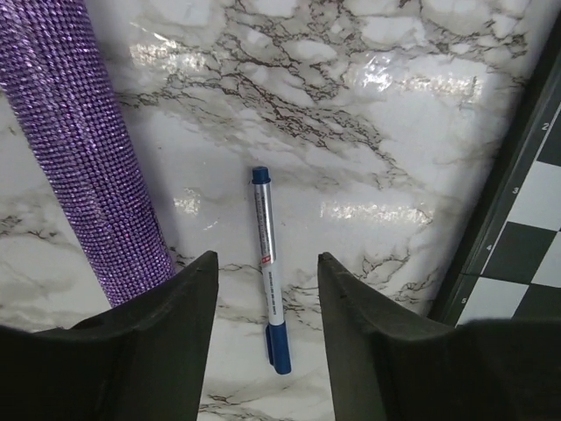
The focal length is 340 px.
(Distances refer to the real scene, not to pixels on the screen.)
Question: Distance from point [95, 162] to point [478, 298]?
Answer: ~22.6 cm.

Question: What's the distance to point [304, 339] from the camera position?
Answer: ~23.7 cm.

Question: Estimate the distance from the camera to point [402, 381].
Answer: ~5.5 cm.

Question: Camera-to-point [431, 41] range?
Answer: ~17.6 cm.

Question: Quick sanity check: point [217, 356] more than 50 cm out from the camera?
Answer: Nope.

